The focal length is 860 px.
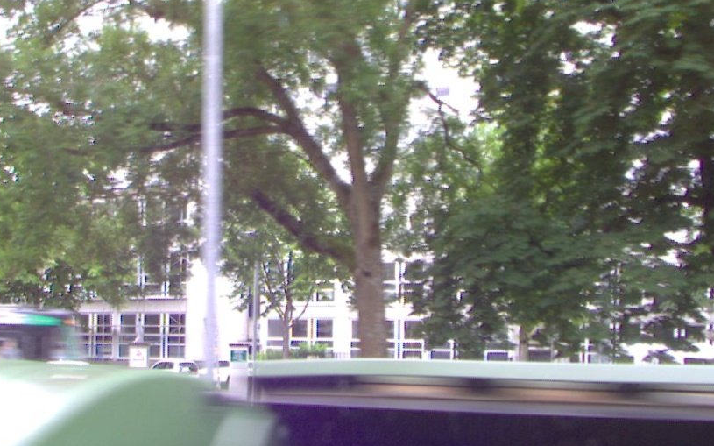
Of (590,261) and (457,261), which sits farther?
(457,261)

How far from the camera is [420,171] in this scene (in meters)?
19.9

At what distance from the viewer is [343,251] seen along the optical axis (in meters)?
13.6

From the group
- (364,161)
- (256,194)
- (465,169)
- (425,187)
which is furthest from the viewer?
(465,169)

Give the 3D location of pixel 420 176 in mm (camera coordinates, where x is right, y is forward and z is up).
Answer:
(1375, 20044, 963)

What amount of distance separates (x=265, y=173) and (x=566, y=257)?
17.6ft

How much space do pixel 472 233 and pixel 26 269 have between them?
28.6 ft

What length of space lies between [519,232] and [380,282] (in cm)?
455

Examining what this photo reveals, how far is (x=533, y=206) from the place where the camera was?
1995 centimetres

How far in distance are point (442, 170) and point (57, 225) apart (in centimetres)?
952

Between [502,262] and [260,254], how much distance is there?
6.72m

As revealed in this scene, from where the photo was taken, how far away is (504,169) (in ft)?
61.2

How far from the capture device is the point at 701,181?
17.2 m

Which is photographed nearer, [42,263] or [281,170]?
[281,170]

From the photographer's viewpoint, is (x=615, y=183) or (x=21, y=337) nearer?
(x=615, y=183)

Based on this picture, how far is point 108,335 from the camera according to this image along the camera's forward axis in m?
61.3

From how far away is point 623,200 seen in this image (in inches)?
703

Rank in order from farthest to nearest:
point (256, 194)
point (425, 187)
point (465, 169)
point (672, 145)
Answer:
point (465, 169), point (425, 187), point (256, 194), point (672, 145)

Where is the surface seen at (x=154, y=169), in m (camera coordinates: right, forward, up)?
(-3.42, 14.47, 0.87)

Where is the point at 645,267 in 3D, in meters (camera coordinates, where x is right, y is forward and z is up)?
(4.53, 14.33, -0.73)

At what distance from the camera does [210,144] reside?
20.4ft

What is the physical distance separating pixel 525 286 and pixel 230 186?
229 inches

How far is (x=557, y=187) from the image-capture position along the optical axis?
19441 millimetres
